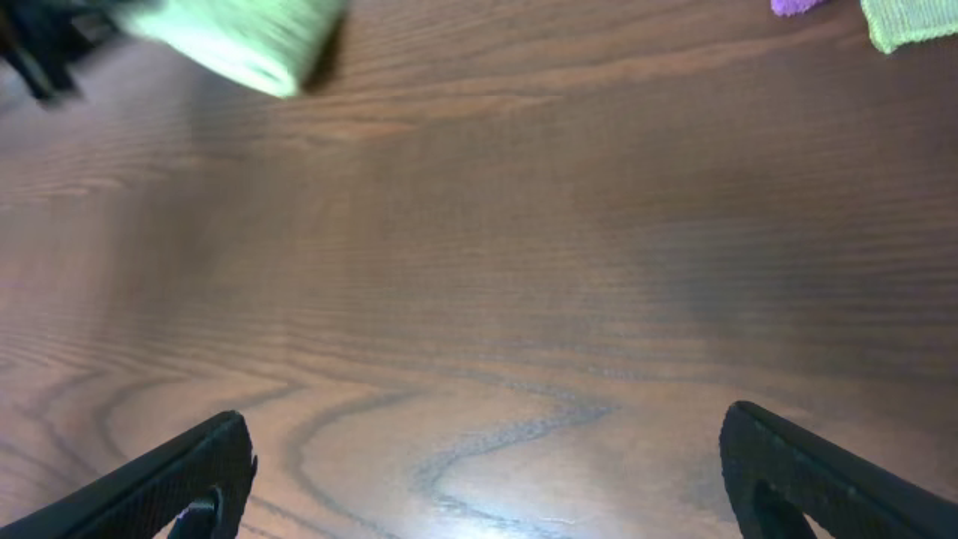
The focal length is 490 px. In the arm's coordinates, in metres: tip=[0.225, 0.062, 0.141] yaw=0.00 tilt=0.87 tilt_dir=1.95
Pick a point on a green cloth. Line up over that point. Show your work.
Green cloth: pixel (892, 27)
Spot straight below the gripper: (609, 449)
Error right in the image ≈ 0.148 m
Error up in the image ≈ 0.184 m
Image right, in the arm's axes = (cos(yaw), sin(yaw)) = (cos(0.00), sin(0.00)) = (1.000, 0.000)
Image up, in the arm's axes = (-sin(yaw), cos(yaw)) = (0.000, 1.000)
Move = error right * image right + error up * image up = 0.148 * (1.000, 0.000) + 0.184 * (0.000, 1.000) = (0.148, 0.184) m
Goal = tip + move = (0.225, 0.062) + (0.148, 0.184) = (0.373, 0.246) m
Distance to move = sqrt(0.148^2 + 0.184^2) = 0.236 m
Lined up to begin with (within 0.02 m)? 0.236 >= 0.02, so no
